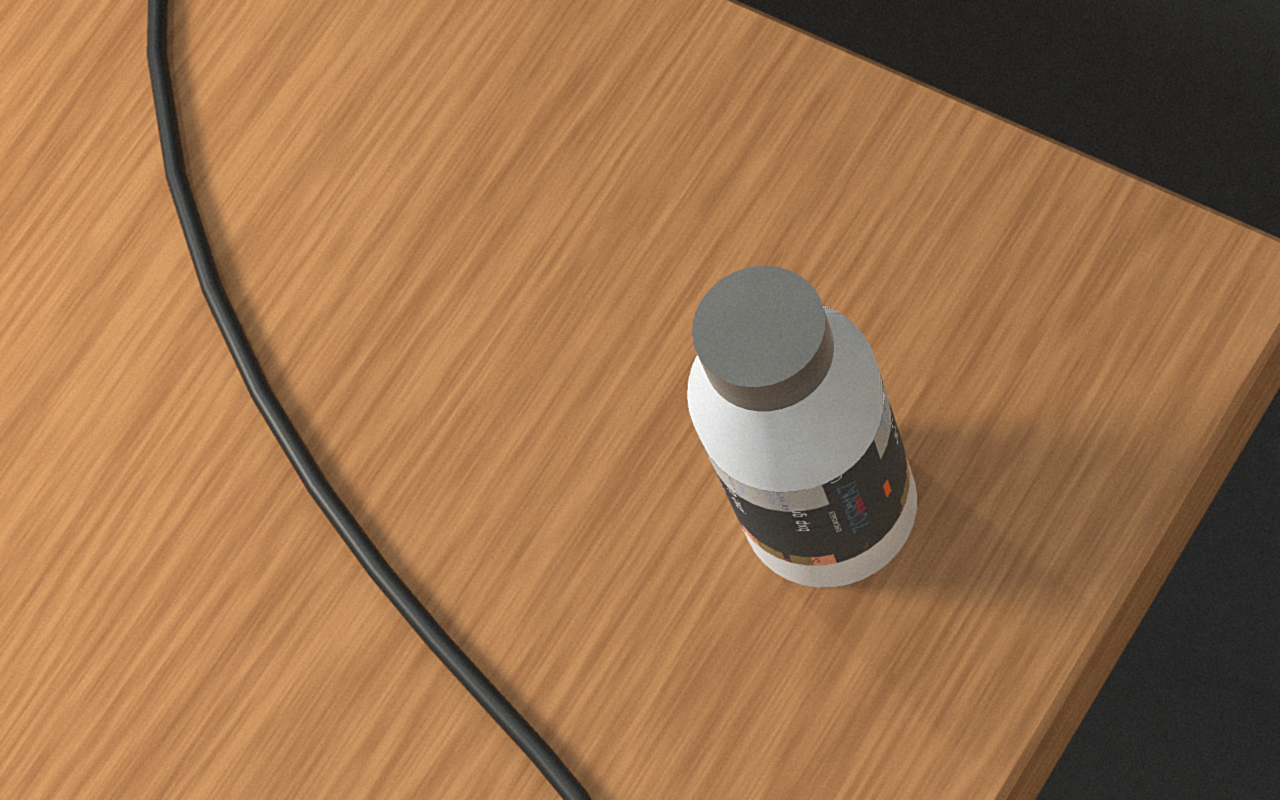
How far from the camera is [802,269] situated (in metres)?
0.77

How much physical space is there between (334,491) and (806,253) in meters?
0.14

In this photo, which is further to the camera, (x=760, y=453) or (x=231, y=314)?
(x=231, y=314)

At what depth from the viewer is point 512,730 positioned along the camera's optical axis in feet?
2.37

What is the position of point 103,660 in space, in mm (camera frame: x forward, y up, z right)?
(761, -68, -140)

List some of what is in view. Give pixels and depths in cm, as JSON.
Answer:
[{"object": "bottle", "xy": [799, 429], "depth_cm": 65.5}]

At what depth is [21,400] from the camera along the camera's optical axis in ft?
2.62

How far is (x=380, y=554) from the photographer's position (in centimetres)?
75.2

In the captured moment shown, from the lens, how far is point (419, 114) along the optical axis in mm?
812

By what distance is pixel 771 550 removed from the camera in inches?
28.08

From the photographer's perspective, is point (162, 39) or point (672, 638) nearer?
point (672, 638)

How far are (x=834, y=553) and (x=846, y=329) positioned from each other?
0.220 ft

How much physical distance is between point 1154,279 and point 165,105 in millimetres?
283

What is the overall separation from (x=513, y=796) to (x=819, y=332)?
156mm

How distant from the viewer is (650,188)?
2.578 feet

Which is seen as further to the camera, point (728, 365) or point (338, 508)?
point (338, 508)

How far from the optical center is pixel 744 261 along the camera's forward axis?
77.0 cm

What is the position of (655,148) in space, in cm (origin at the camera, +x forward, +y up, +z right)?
(79.1, 6.8, 0.4)
